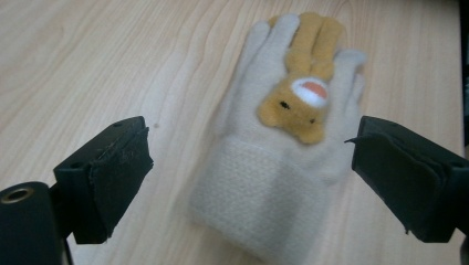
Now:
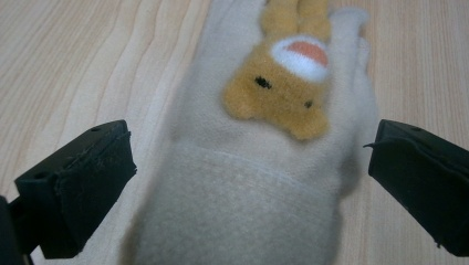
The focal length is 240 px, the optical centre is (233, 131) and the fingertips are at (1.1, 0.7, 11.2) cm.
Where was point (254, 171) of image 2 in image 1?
[275, 158]
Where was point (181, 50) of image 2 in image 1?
[223, 70]
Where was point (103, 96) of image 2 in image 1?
[164, 101]
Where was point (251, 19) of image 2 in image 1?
[278, 57]
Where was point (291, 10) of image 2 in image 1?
[306, 55]
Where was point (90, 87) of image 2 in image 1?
[155, 94]
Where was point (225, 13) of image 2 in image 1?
[259, 49]
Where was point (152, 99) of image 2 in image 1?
[200, 106]
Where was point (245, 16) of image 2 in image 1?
[274, 54]
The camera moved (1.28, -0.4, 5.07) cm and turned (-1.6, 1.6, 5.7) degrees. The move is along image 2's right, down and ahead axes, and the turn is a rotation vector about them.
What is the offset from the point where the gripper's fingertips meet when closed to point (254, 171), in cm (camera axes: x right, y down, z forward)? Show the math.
In image 1: (275, 158)
Lens distortion: small
With the camera's turn undone = (275, 158) rotated by (1.6, -1.6, -5.7) degrees = (270, 147)
Disparity in y = 147 − 171 = -24 px
Pixels from centre = 147 − 131 = 16 px
Depth = (focal length × move down − pixels from centre × move ahead) ÷ disparity = (240 × (-0.4) − 16 × 5.07) ÷ (-24) = (-96 − 81.12) ÷ (-24) = -177.12 ÷ (-24) = 7.4 cm
Right of the camera = (x − centre x) × depth ÷ focal length = (254 − 233) × 7.4 ÷ 240 = 0.6 cm
Down from the camera = (y − centre y) × depth ÷ focal length = (171 − 131) × 7.4 ÷ 240 = 1.2 cm
From the fingertips = (right, down, depth) − fingertips = (0.6, 1.2, 7.4) − (1.1, 0.7, 11.2) = (-0.5, 0.5, -3.8) cm
Between the fingers? maybe
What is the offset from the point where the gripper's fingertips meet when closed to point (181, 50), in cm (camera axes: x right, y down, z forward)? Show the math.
In image 1: (223, 70)
Lens distortion: small
With the camera's turn undone = (223, 70) rotated by (1.6, -1.6, -5.7) degrees = (210, 64)
Disparity in x = 210 − 181 = 29 px
Pixels from centre = 210 − 233 = -23 px
Depth = (focal length × move right − pixels from centre × move ahead) ÷ disparity = (240 × 1.28 − (-23) × 5.07) ÷ 29 = (307.2 − (-116.61)) ÷ 29 = 423.81 ÷ 29 = 14.6 cm
Right of the camera = (x − centre x) × depth ÷ focal length = (181 − 233) × 14.6 ÷ 240 = -3.2 cm
Down from the camera = (y − centre y) × depth ÷ focal length = (50 − 131) × 14.6 ÷ 240 = -4.9 cm
From the fingertips = (right, down, depth) − fingertips = (-3.2, -4.9, 14.6) − (1.1, 0.7, 11.2) = (-4.3, -5.6, 3.4) cm
Between the fingers? no
